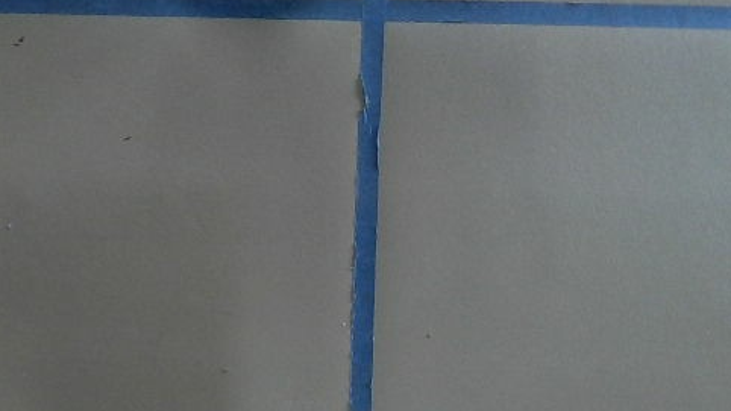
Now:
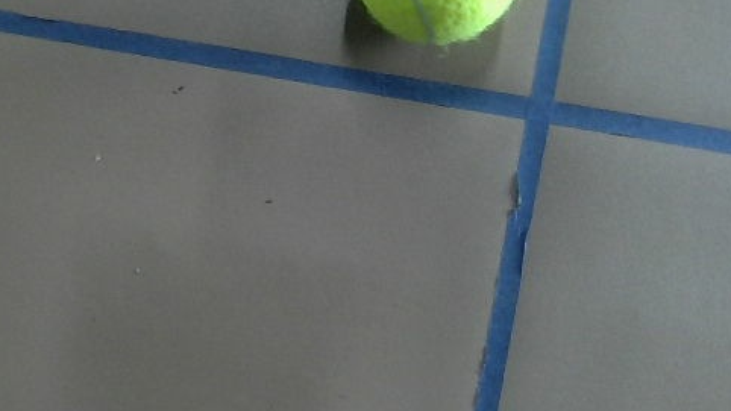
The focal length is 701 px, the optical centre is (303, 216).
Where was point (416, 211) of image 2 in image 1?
[270, 126]
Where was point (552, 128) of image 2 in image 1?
[388, 25]
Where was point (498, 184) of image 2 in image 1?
[344, 87]
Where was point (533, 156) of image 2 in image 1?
[373, 56]
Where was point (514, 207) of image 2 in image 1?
[363, 107]
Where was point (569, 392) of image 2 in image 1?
[438, 273]
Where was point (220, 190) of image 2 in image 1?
[78, 134]
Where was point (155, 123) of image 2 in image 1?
[2, 78]
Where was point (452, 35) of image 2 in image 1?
out of view
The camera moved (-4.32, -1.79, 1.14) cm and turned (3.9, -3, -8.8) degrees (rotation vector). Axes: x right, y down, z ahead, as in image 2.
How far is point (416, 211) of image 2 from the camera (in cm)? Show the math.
Same point in image 1: (270, 126)
Lens distortion: small
With the camera's turn undone = (270, 126) rotated by (-3.9, 3, 8.8) degrees = (317, 173)
Parallax in x = 317 - 416 = -99 px
Pixels from centre = 317 - 303 = 14 px
Depth = (focal length * move right - pixels from centre * move ahead) / parallax = (701 * (-4.32) - 14 * 1.14) / (-99) = (-3028.32 - 15.96) / (-99) = -3044.28 / (-99) = 30.8 cm
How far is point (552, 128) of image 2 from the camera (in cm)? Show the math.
Same point in image 1: (388, 25)
Lens distortion: small
With the camera's turn undone = (388, 25) rotated by (-3.9, 3, 8.8) degrees = (448, 92)
Parallax in x = 448 - 552 = -104 px
Pixels from centre = 448 - 303 = 145 px
Depth = (focal length * move right - pixels from centre * move ahead) / parallax = (701 * (-4.32) - 145 * 1.14) / (-104) = (-3028.32 - 165.3) / (-104) = -3193.62 / (-104) = 30.7 cm
